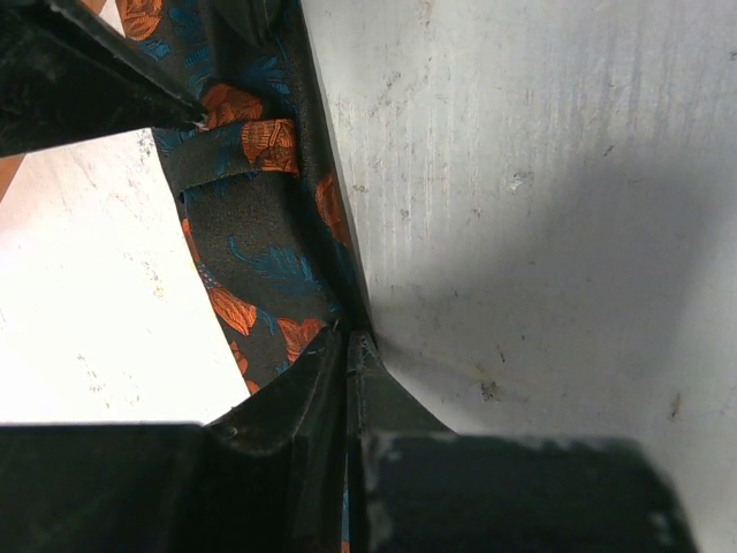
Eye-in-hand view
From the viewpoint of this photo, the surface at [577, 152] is 10.1cm away.
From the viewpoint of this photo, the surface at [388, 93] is 12.2cm away.
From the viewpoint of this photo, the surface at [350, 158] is 13.5cm away.
